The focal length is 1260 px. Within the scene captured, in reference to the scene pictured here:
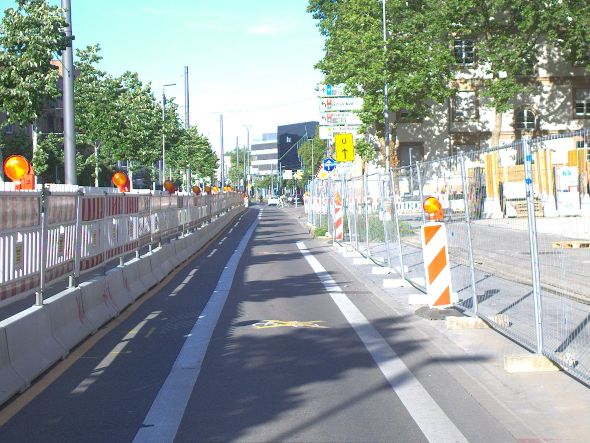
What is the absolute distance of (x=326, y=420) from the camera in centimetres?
889

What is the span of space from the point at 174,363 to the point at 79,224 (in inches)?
91.4

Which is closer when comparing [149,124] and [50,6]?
[50,6]

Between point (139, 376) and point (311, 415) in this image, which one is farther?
point (139, 376)

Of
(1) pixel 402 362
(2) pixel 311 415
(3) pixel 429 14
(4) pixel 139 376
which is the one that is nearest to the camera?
(2) pixel 311 415

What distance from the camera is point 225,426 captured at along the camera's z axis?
8510mm

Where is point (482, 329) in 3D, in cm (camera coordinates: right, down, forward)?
(214, 121, 1439)

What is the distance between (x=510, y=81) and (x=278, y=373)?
199 ft

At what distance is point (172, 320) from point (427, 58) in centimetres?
5328

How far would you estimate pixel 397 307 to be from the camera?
17.9 m

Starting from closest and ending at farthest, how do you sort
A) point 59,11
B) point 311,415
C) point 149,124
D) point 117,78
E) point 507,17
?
point 311,415
point 59,11
point 117,78
point 149,124
point 507,17

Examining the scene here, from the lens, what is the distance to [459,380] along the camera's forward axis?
1080 cm

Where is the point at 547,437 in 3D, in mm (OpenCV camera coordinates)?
(1646, 1398, 8254)

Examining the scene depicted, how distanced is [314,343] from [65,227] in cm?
292

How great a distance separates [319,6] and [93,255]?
188ft

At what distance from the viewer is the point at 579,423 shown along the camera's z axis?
8.75m

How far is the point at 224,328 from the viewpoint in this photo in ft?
48.3

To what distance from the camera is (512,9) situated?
221 ft

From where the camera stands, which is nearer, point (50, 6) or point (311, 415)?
point (311, 415)

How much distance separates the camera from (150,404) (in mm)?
9428

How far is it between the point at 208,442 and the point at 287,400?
169cm

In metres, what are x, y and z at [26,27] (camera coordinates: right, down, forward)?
(-5.94, -4.25, 27.86)

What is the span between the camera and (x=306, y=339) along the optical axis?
45.0 ft
